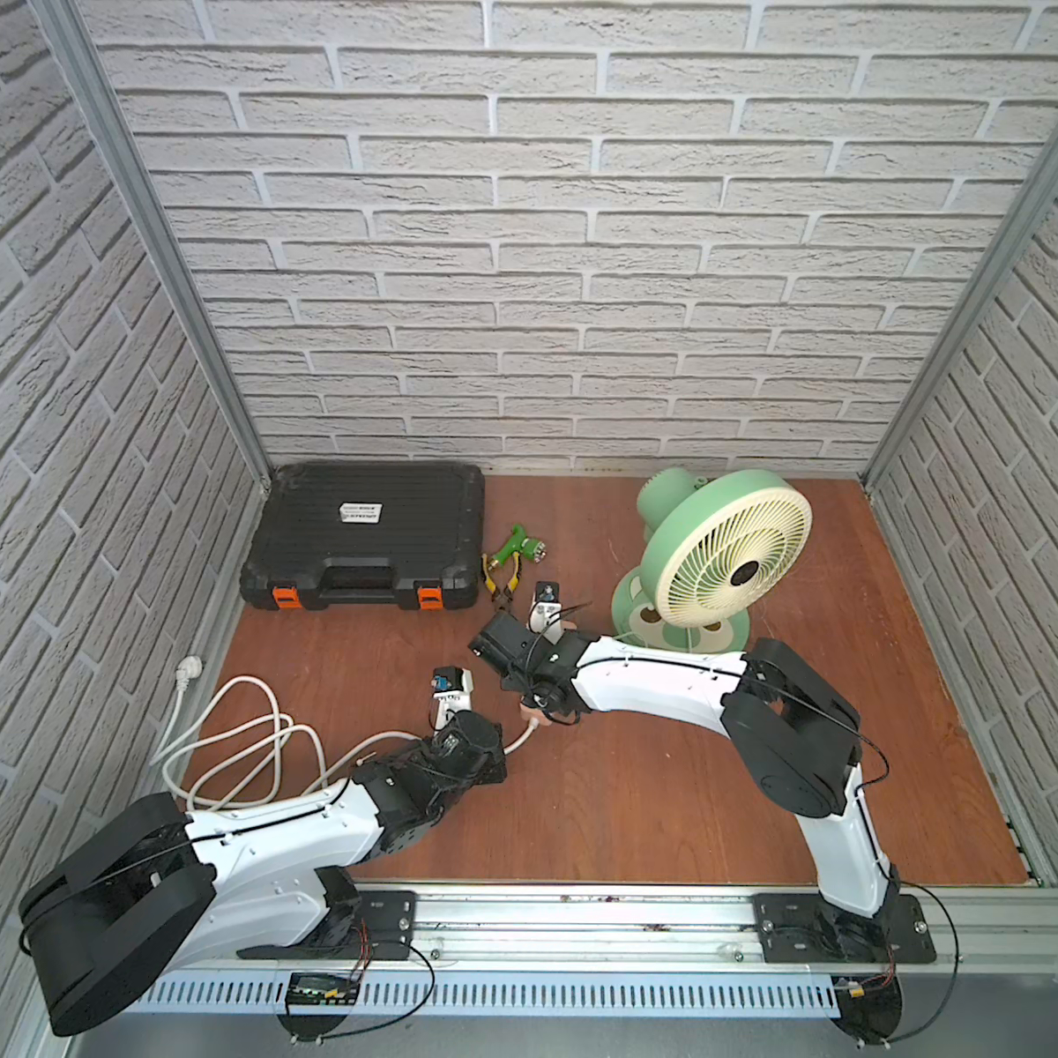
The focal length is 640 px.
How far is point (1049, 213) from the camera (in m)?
0.844
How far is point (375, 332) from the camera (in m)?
1.037
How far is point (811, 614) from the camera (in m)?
1.041
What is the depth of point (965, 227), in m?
0.899
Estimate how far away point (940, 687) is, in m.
0.958
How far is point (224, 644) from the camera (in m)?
1.015
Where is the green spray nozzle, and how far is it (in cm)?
(518, 540), 109.4 cm
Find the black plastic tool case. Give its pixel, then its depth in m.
(336, 533), 1.062 m
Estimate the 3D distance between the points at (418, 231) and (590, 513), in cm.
54.4
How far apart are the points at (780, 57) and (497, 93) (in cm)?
33.5
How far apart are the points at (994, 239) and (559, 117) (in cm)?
63.8
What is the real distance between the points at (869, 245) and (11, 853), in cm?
130.2
